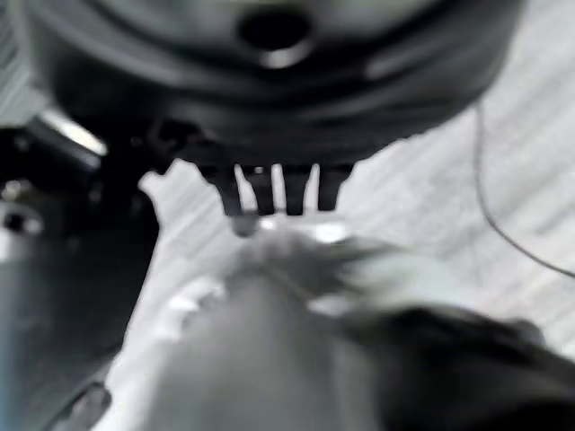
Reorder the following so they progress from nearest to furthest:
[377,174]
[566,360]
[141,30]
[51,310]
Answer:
1. [141,30]
2. [51,310]
3. [566,360]
4. [377,174]

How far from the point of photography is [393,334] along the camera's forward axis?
12.4cm

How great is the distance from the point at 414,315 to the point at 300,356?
0.059 metres

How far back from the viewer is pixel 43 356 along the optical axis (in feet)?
0.203

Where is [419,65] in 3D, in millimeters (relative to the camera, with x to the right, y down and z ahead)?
(24, -29, 50)

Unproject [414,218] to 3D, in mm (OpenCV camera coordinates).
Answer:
(309, -15, 655)

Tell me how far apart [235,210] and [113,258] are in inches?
2.65

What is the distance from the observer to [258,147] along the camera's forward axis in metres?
0.073

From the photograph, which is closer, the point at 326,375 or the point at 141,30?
the point at 141,30

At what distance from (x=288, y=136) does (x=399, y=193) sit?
649 millimetres

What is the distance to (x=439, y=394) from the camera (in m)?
0.092

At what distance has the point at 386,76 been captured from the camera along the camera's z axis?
0.167ft

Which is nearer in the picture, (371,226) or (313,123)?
(313,123)

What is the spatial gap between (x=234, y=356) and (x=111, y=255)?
97 millimetres

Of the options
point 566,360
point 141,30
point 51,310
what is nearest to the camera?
point 141,30

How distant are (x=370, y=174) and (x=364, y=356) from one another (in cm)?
59.0

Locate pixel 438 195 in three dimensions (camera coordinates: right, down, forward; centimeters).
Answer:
(36.5, -7.1, 65.1)

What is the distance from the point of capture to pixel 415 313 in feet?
0.437

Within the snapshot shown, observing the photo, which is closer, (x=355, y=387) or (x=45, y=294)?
(x=45, y=294)

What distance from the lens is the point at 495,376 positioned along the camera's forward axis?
9.4 centimetres

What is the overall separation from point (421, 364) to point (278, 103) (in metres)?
0.108

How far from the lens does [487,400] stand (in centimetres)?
8.6

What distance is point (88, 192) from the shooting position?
0.064 metres
